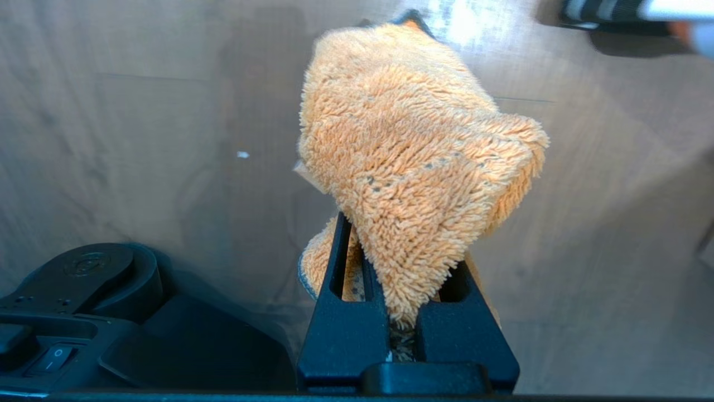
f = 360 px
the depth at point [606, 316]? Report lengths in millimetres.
Along the camera's viewing axis, point [606, 316] is 508 millimetres out.
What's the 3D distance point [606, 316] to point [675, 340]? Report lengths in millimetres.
The actual distance between point [606, 316] and point [675, 340] is close to 120 millimetres.
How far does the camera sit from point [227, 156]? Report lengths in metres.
Point [227, 156] sits 0.430 metres from the camera.
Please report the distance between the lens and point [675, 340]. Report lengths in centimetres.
From the lens, point [675, 340] is about 52.1 centimetres away.
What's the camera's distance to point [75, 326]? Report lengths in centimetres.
Point [75, 326] sits 32.7 centimetres from the camera.
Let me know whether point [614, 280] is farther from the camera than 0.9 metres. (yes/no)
No.
